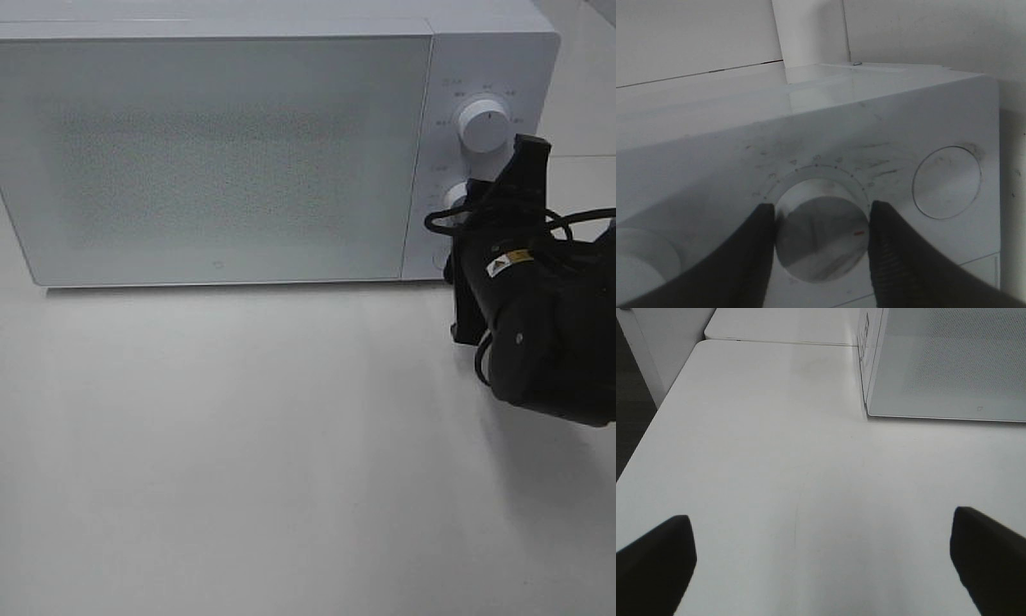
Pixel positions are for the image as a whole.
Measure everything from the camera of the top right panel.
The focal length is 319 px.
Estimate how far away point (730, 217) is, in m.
0.13
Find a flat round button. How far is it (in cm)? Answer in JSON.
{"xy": [946, 183], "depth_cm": 14.9}
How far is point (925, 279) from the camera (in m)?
0.07
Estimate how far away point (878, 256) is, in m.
0.10
